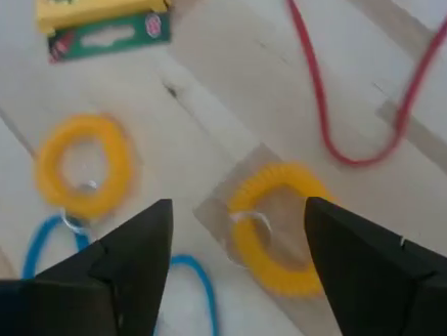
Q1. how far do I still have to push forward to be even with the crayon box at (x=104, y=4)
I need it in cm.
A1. 9 centimeters in the pointing direction.

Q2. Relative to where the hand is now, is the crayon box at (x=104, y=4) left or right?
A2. Pretty sure it's left.

